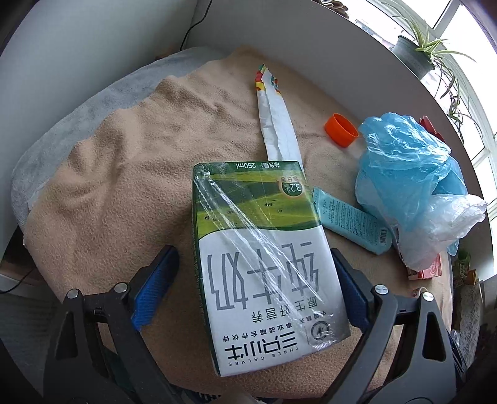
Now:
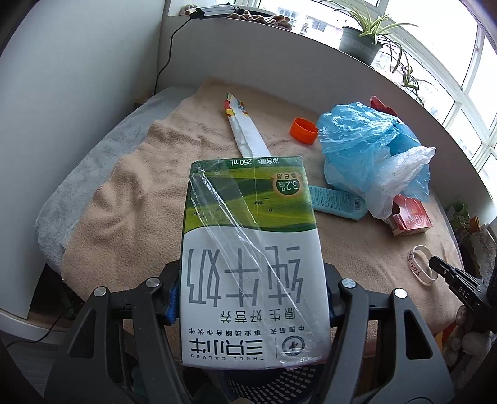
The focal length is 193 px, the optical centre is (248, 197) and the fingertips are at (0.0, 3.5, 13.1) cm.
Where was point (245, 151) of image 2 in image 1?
[268, 135]
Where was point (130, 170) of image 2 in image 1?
[118, 128]
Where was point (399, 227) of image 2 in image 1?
[417, 275]
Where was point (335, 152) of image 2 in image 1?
[380, 169]
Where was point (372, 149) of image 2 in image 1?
[430, 182]
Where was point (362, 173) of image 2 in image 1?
[410, 208]
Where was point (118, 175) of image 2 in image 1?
[104, 132]
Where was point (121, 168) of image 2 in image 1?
[109, 124]
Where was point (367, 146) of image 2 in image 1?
[423, 175]
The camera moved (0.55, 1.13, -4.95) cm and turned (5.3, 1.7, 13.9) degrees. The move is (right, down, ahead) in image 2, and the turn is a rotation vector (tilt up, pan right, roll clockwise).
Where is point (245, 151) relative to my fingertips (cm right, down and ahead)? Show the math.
Same point in image 1: (268, 135)
Lens distortion: small
Without the rotation = (268, 135) rotated by (-5.3, -1.7, -13.9) degrees = (249, 152)
Shift in x = 249 - 245 = 4 px, too small to triangulate
Estimated depth ≈ 23.1 cm
Right of the camera = (x - centre x) × depth / focal length = (245 - 248) × 23.1 / 193 = -0.4 cm
Down from the camera = (y - centre y) × depth / focal length = (151 - 197) × 23.1 / 193 = -5.5 cm
Offset = (right, down, depth) - fingertips = (-0.4, -5.5, 23.1) - (0.0, 3.5, 13.1) = (-0.4, -9.0, 10.0) cm
If I closed now, would that point be between the fingertips? no
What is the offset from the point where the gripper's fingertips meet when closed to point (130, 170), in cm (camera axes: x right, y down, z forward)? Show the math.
Same point in image 1: (118, 128)
Lens distortion: too large to triangulate
Estimated depth ≈ 17.5 cm
Right of the camera ≈ -12.6 cm
Down from the camera ≈ -2.9 cm
Offset = (right, down, depth) - fingertips = (-12.6, -2.9, 17.5) - (0.0, 3.5, 13.1) = (-12.6, -6.4, 4.4) cm
If I closed now, would that point be between the fingertips? no
